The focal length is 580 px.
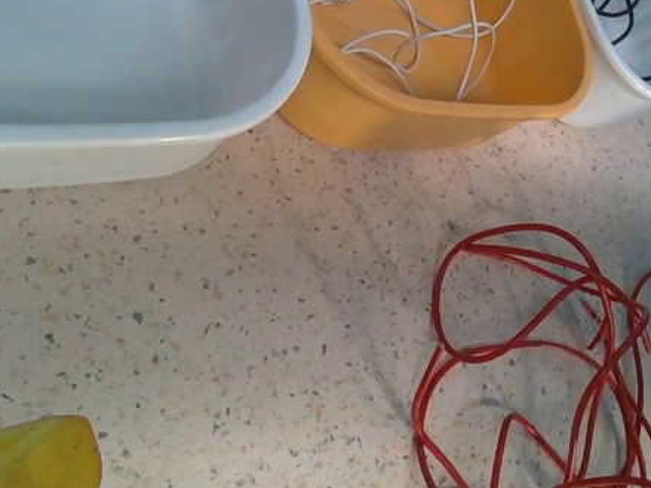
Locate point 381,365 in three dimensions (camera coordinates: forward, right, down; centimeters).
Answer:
(24.6, 2.4, 5.2)

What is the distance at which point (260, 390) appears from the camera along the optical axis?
0.219 m

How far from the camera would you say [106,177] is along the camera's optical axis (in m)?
0.197

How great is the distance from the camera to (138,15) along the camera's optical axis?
0.236 m

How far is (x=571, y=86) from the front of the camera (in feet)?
0.868

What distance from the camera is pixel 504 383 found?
274mm

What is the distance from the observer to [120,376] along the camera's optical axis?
0.199 m

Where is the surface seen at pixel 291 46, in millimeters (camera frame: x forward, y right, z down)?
(188, -11, -64)

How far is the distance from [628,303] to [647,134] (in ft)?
0.496

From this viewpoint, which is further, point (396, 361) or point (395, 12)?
point (395, 12)

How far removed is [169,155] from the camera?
177 mm

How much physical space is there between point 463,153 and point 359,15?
0.294 ft

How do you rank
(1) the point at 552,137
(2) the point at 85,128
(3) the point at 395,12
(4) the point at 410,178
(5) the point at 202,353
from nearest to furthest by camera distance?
1. (2) the point at 85,128
2. (5) the point at 202,353
3. (4) the point at 410,178
4. (3) the point at 395,12
5. (1) the point at 552,137

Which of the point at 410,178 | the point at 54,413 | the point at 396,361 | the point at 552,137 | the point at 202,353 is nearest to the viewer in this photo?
the point at 54,413

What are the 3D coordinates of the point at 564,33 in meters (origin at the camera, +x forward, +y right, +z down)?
(0.279, 0.120, -0.106)

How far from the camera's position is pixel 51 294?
0.197m

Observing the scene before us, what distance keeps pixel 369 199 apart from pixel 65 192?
126 mm

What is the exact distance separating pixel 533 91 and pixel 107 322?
225 millimetres

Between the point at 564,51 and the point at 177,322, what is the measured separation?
22.3 centimetres

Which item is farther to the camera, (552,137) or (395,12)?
(552,137)

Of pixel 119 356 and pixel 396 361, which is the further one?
pixel 396 361

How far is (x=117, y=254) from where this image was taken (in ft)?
0.691
